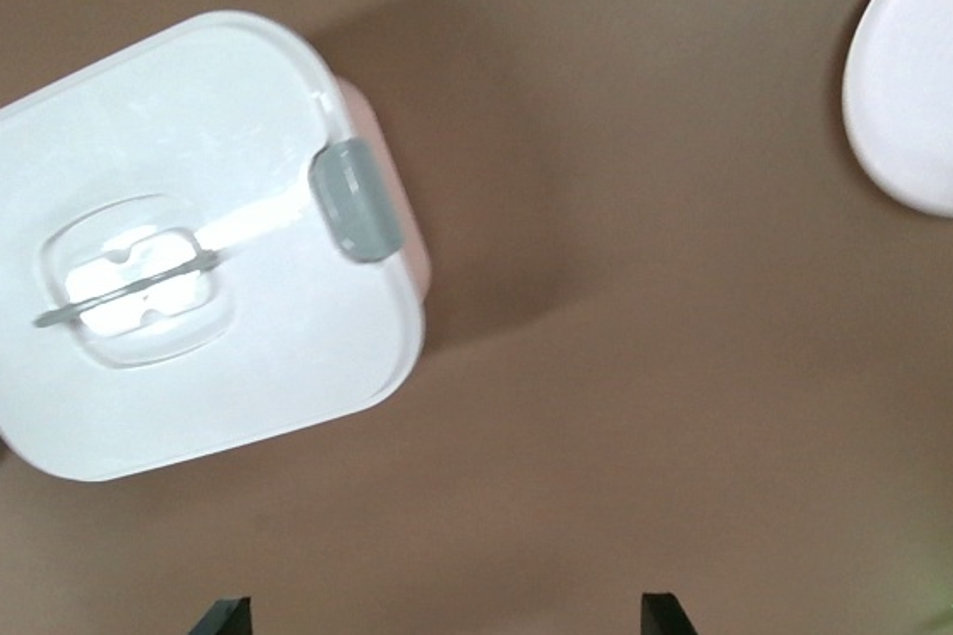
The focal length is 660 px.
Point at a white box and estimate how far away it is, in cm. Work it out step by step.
Location: (198, 349)
Opposite edges: (99, 64), (247, 442)
Size in pixels = √((247 − 99)² + (442 − 64)²) = 406 px
True size ≈ 24.2 cm
Depth = focal length × true size / size in pixels = 660 × 24.2 / 406 = 39.3 cm
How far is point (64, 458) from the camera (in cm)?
47.9
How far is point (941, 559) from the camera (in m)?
0.558
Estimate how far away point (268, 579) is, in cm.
69.4
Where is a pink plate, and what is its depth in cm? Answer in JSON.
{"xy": [941, 93], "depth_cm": 43.1}
